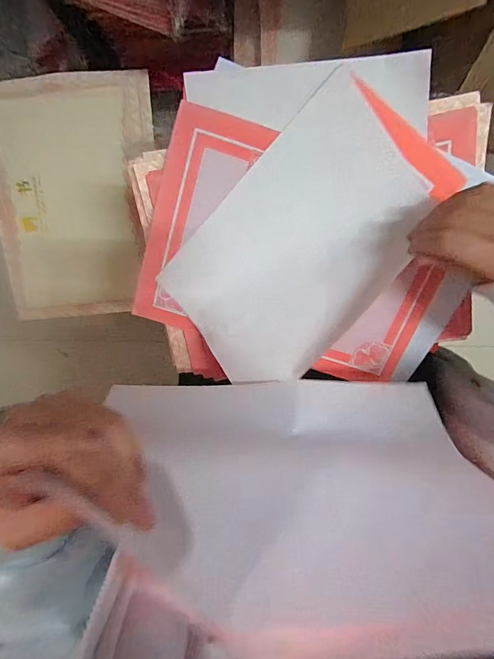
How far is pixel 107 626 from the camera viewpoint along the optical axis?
0.473ft

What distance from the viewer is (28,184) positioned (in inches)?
22.38

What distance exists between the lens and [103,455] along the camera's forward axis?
184 mm

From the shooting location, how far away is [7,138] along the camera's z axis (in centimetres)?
55.5

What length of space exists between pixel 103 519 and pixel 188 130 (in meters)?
0.305

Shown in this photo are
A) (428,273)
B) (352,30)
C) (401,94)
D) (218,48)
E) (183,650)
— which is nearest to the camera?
(183,650)

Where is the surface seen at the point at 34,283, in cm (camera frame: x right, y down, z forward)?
(-32.9, -7.0, 58.2)

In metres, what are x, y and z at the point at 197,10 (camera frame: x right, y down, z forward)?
(-0.074, -0.471, 0.567)

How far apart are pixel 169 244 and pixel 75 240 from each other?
0.309 m

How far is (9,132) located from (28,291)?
23.1cm

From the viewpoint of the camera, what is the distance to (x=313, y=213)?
1.126 ft

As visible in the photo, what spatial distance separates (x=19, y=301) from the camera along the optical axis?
1.932ft

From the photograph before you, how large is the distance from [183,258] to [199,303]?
0.149 ft

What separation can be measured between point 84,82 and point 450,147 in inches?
19.89

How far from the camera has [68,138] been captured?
1.836ft

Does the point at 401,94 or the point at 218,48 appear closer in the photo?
the point at 401,94

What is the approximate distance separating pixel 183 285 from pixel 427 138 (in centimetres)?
24.7

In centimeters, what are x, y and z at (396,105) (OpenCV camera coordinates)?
(12.4, -18.5, 31.7)

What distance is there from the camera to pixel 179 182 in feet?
1.126

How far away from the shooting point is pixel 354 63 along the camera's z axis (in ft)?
1.010

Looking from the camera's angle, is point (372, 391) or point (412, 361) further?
point (412, 361)

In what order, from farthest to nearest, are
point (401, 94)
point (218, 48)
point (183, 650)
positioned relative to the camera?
point (218, 48)
point (401, 94)
point (183, 650)

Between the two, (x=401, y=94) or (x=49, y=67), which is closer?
(x=401, y=94)
